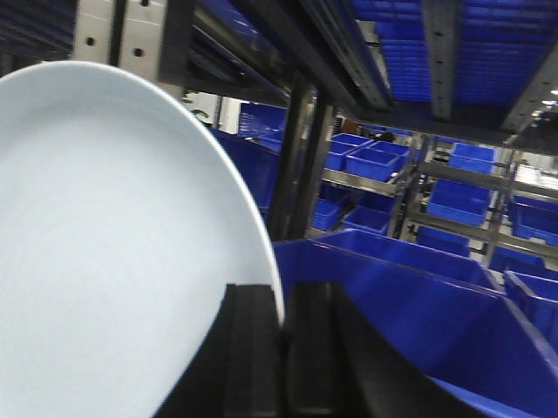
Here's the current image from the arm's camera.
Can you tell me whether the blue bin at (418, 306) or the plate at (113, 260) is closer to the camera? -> plate
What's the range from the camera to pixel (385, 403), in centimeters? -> 6.6
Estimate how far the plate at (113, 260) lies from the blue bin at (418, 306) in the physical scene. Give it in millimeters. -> 649
